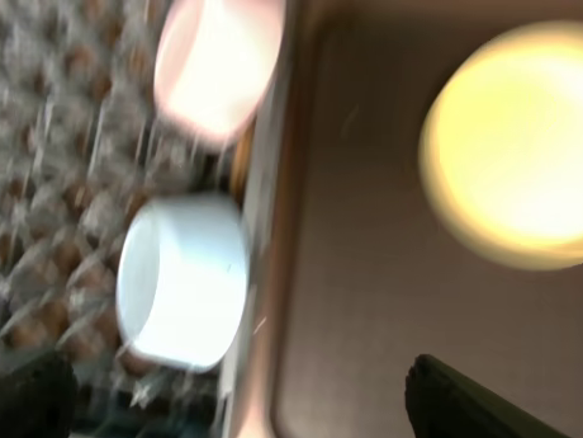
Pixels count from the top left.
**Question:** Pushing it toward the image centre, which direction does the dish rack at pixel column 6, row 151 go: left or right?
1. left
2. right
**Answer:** 2. right

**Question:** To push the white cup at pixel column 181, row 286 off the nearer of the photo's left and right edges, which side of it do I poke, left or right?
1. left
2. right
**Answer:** 2. right

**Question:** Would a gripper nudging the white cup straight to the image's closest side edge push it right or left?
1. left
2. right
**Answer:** 1. left

